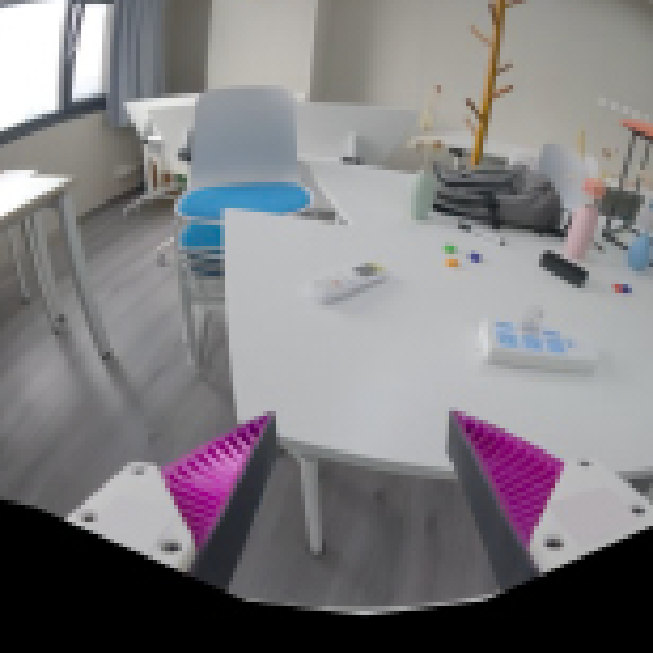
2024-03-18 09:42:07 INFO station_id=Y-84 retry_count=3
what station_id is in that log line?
The station_id is Y-84.
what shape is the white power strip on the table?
Rectangular block
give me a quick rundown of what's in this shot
A gripper with magenta-lined fingers faces a white table holding a remote, a power strip, a backpack and small items, with a blue-seated chair beside it in an office-like room.
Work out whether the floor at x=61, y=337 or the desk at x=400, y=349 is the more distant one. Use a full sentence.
Of the floor at x=61, y=337 and the desk at x=400, y=349, the one sitting further away is the floor.
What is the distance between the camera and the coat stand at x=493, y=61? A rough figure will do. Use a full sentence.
From the lens, the coat stand at x=493, y=61 is about 1.2 metres away.
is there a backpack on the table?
Yes, a grey one
